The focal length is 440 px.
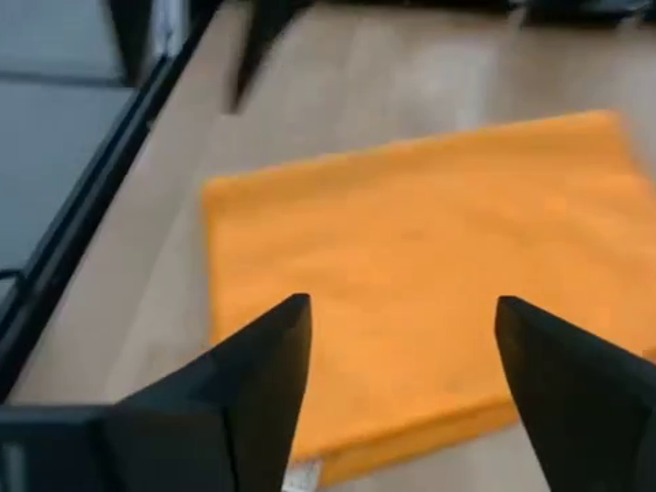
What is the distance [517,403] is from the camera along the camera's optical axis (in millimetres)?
92

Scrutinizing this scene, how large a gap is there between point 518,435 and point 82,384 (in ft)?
0.738

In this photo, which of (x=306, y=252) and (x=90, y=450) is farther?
(x=306, y=252)

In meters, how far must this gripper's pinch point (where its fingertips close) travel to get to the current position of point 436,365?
0.138

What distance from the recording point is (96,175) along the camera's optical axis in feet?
1.083

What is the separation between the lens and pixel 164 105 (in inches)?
14.80

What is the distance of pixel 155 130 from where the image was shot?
0.355m

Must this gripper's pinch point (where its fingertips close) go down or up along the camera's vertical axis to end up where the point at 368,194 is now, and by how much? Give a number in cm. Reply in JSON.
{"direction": "up", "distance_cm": 5.4}

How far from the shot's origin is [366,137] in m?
0.339

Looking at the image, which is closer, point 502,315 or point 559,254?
point 502,315

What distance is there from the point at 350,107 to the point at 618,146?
211 mm

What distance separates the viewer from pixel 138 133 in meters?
0.354

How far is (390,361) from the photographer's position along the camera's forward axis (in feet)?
0.771

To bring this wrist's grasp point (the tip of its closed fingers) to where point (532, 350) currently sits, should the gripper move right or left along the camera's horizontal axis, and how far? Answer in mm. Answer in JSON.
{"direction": "right", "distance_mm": 20}

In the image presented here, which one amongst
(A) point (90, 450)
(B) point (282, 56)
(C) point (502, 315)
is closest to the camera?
(A) point (90, 450)

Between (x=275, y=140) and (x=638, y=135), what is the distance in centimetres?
28.7

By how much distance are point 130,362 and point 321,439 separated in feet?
0.370

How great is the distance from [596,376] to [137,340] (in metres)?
0.241

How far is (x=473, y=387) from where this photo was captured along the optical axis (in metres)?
0.223

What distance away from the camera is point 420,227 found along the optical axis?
287 millimetres

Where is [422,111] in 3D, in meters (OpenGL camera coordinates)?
(0.078, 0.109, -0.354)

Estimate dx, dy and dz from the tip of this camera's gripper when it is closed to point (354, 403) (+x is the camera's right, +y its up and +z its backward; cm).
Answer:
(-0.7, -6.0, -11.4)

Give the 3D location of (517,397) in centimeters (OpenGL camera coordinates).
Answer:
(4.1, -3.3, -9.2)

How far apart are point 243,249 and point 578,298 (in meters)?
0.206

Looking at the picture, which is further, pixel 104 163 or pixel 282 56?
pixel 282 56

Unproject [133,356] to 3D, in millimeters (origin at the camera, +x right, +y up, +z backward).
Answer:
(-104, -60, -249)

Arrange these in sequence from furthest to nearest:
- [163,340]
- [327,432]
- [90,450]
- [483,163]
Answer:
1. [483,163]
2. [163,340]
3. [327,432]
4. [90,450]
